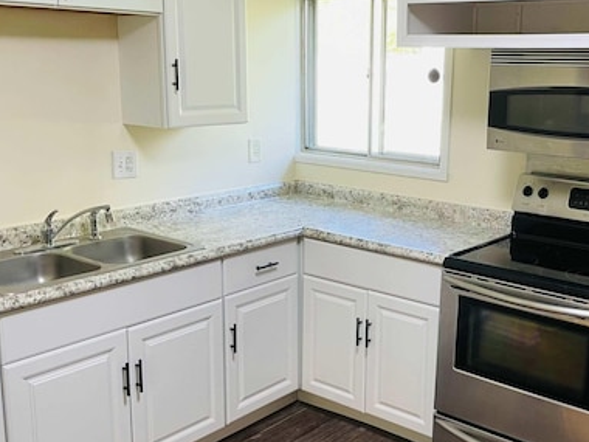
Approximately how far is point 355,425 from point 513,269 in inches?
46.4

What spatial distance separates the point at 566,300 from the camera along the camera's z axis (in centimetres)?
234

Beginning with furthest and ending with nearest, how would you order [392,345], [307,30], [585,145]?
[307,30]
[392,345]
[585,145]

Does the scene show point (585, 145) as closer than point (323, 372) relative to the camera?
Yes

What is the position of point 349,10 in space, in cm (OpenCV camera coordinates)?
(29, -109, 374)

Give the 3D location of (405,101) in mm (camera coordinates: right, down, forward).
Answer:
(553, -596, 3568)

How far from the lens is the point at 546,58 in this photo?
2636mm

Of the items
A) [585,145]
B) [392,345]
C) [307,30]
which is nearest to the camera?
[585,145]

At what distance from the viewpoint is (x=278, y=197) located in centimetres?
391

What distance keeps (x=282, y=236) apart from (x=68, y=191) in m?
0.88

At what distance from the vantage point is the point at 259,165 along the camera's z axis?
12.6 ft

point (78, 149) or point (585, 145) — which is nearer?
point (585, 145)

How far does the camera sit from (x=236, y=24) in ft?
10.4

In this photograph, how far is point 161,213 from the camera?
3369mm

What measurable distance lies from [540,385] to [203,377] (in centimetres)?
130

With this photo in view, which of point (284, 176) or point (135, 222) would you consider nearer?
point (135, 222)

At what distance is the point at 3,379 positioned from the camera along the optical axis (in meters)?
2.32

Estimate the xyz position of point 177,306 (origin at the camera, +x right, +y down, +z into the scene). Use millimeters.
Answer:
(-437, 322, 2784)

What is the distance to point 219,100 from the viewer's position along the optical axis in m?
3.19

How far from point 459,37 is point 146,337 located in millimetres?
1606

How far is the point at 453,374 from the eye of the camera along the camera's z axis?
272cm

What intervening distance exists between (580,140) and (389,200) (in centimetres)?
119

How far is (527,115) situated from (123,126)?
169 cm
